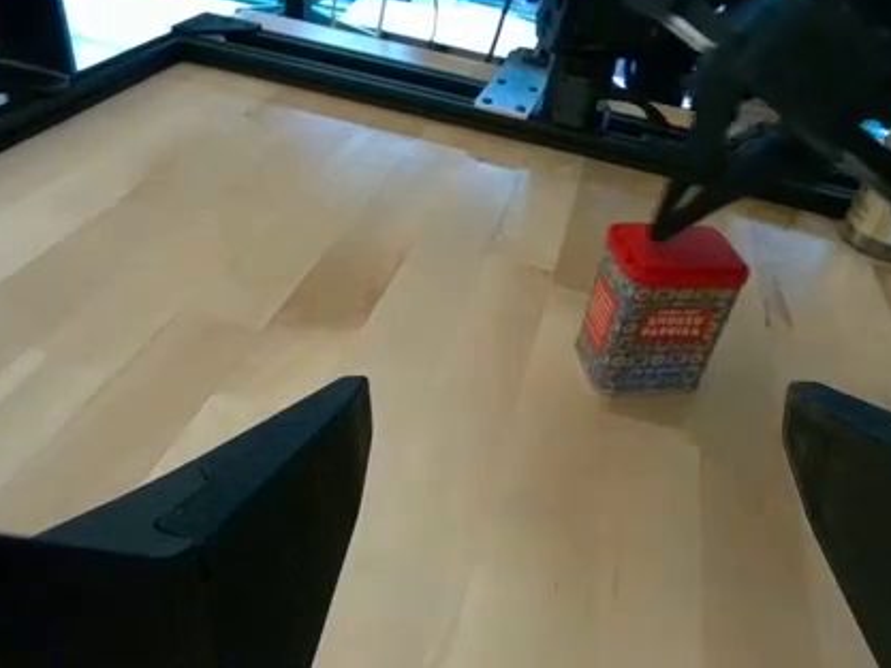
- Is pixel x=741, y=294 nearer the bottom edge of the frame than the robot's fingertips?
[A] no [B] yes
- [A] no
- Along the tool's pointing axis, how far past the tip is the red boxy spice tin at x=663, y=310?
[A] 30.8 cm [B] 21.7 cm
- [B] 21.7 cm
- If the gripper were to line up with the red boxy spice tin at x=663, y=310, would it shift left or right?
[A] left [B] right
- [B] right
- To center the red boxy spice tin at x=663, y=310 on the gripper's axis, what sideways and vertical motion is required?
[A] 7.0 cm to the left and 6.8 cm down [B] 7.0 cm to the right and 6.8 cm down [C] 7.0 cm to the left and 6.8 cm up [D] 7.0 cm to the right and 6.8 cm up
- [B] 7.0 cm to the right and 6.8 cm down
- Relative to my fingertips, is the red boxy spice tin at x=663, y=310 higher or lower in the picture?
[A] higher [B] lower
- [A] higher
